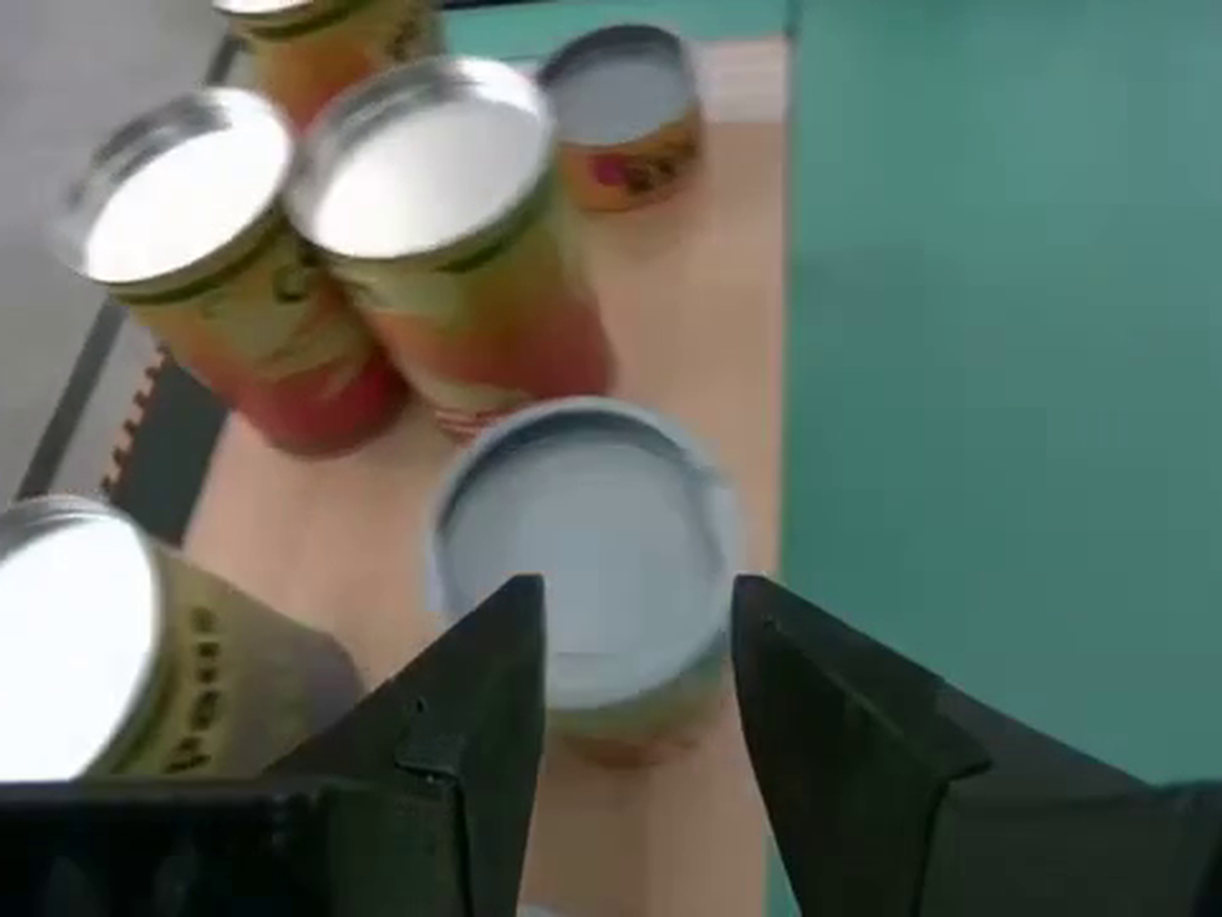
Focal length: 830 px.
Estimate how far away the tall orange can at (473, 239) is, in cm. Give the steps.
Actual size ~ 5.9 cm
Edges: (345, 282), (572, 206)
Size in the image = sqrt((572 - 345)**2 + (282 - 206)**2) = 239 px
Distance = focal length * actual size / size in the image = 830 * 5.9 / 239 = 20.5 cm
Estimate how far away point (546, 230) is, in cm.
20.0
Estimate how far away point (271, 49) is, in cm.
25.2
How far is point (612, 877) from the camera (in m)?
0.21
